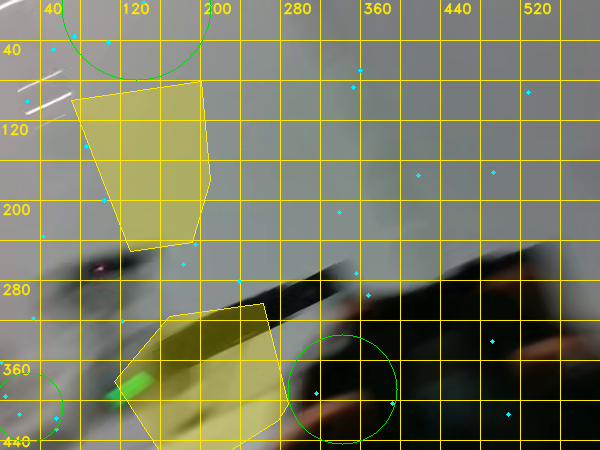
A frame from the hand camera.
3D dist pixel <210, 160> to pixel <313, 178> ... 144 mm
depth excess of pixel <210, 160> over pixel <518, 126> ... 142 mm
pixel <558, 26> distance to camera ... 653 mm
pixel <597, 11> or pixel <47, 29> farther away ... pixel <47, 29>
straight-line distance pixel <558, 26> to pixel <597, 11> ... 46 mm
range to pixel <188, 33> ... 886 mm
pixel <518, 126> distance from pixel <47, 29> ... 578 mm
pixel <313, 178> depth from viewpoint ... 933 mm
